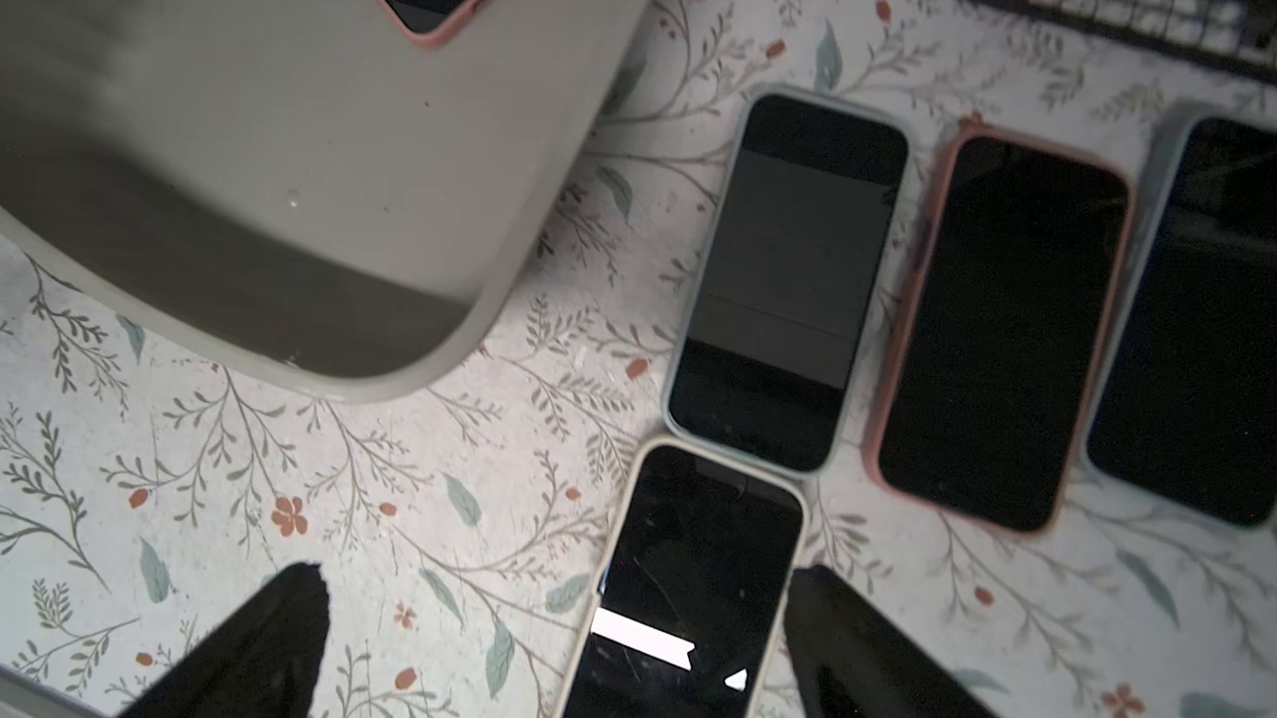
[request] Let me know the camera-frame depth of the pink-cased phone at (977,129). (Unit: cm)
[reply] 22.3 cm.
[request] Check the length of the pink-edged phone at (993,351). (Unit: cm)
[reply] 15.0 cm.
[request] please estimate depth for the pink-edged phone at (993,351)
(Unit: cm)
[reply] 21.7 cm.
